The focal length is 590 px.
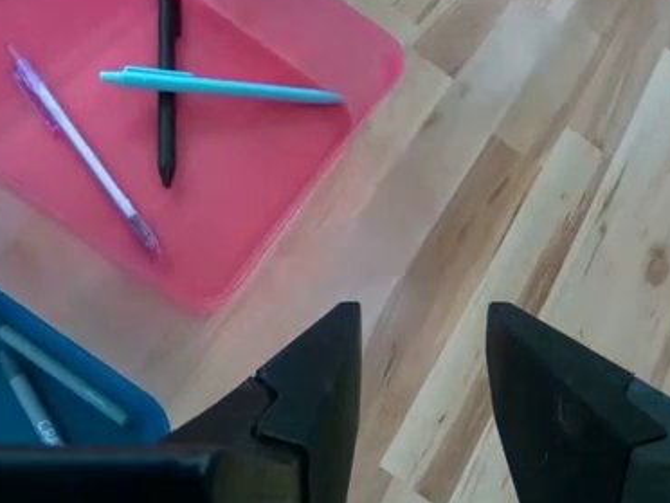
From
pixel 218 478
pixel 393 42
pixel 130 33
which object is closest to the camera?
pixel 218 478

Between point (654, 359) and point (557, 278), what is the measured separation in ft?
0.283

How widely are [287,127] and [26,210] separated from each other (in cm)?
15.2

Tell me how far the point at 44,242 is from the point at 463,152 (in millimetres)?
261

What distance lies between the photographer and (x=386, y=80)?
13.41 inches

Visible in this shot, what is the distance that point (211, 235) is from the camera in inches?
13.20

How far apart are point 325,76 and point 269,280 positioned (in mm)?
140

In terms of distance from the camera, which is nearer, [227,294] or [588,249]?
[227,294]

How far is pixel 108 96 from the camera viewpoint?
347 mm

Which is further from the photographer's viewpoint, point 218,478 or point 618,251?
point 618,251

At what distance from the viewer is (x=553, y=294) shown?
1.234ft

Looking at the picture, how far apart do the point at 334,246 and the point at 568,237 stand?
167 mm

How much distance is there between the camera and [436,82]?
16.08 inches

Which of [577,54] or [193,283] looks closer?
[193,283]

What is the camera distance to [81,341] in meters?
0.304

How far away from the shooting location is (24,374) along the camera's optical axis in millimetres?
292

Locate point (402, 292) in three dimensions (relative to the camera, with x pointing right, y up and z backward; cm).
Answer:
(4.1, -2.5, -35.2)

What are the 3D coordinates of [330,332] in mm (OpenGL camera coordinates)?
(0, -12, -91)

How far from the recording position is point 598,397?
0.225 feet

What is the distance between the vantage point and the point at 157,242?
12.82 inches

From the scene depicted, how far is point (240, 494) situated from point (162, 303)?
0.964 feet

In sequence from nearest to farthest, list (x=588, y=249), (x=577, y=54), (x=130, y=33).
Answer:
(x=130, y=33)
(x=588, y=249)
(x=577, y=54)

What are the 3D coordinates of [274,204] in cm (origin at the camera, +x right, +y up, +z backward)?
(-3.5, 2.8, -35.0)
